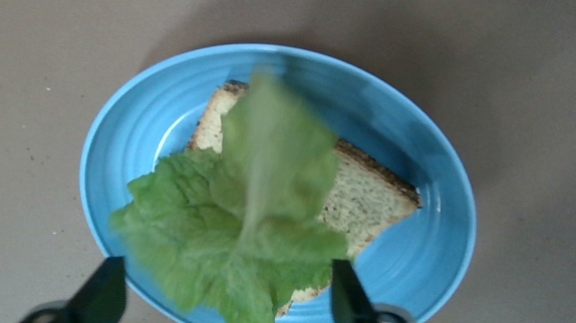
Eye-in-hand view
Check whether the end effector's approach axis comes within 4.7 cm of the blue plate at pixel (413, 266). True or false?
false
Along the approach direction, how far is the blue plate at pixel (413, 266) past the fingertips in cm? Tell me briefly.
Estimated 2.8 cm.
